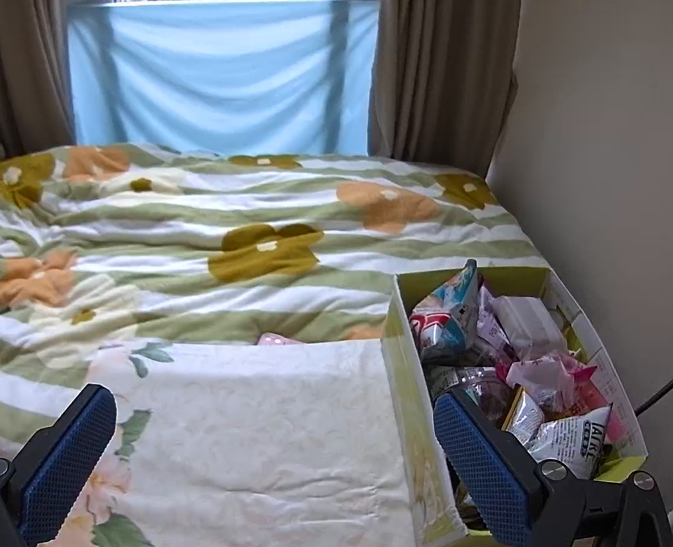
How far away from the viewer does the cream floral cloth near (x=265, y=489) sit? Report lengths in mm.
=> 357 millimeters
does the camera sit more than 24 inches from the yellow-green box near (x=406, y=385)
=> no
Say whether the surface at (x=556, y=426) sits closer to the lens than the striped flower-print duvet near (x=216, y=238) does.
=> yes
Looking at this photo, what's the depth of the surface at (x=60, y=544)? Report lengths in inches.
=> 9.6 inches
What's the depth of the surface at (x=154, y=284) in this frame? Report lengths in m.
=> 0.807 meters
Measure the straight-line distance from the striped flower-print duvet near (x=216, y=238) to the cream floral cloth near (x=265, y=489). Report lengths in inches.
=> 28.0 inches
